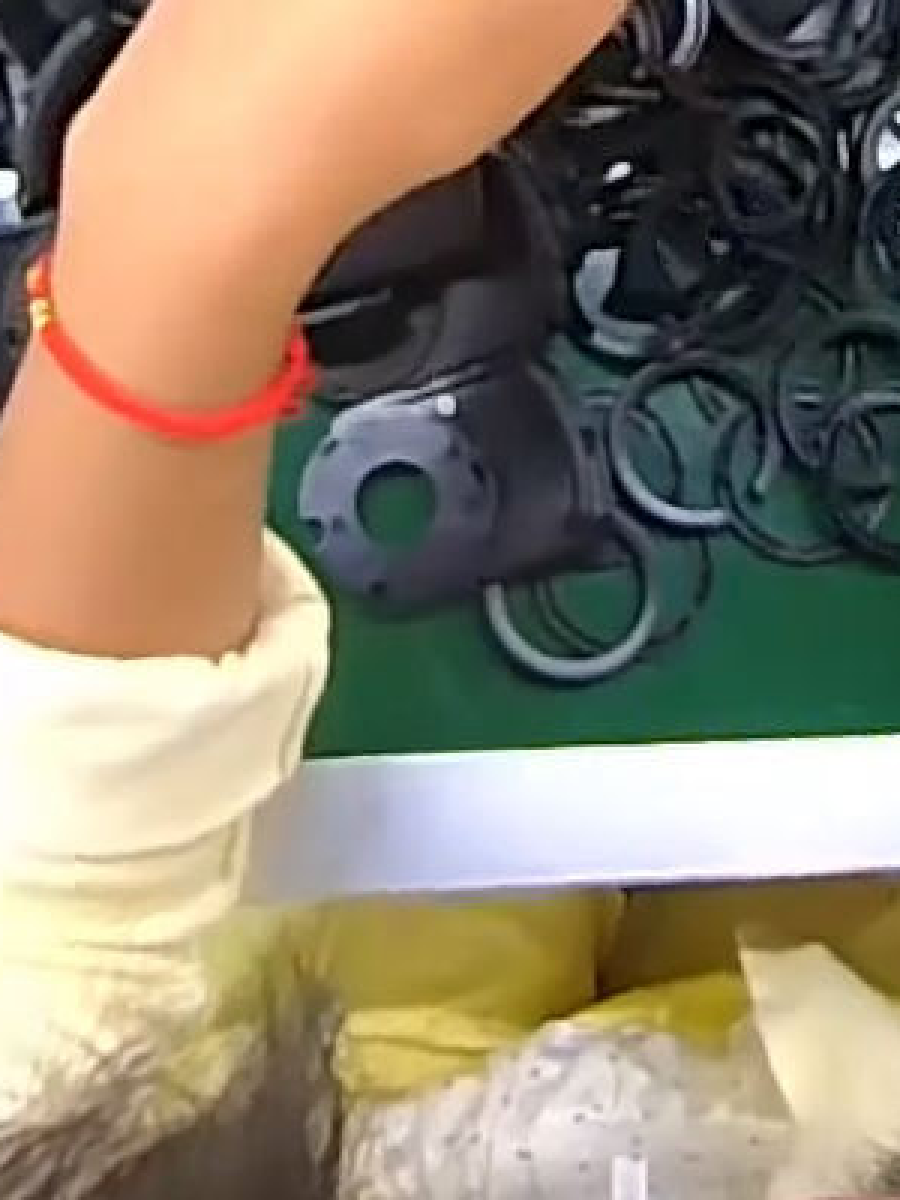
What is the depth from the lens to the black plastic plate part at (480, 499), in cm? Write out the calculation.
Edge pixels: (303, 524), (597, 450)
Real size parallel to the image plane ≈ 8.5 cm
Size in the image = √((597 − 303)² + (524 − 450)²) = 303 px
Focal length ≈ 1800 px
Distance from the camera = focal length × real size ÷ size in the image = 1800 × 8.5 ÷ 303 = 50.5 cm
